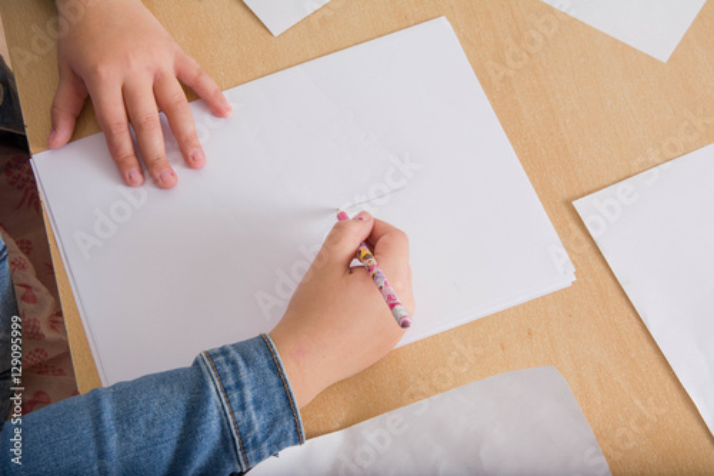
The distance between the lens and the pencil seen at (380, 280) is 0.482 m.
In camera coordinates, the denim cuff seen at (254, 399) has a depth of 0.462 m.
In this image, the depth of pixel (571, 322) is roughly 0.499 m.
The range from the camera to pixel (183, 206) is 0.527 m.
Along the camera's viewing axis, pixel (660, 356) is 0.490 m out.
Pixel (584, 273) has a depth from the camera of 0.511 m.
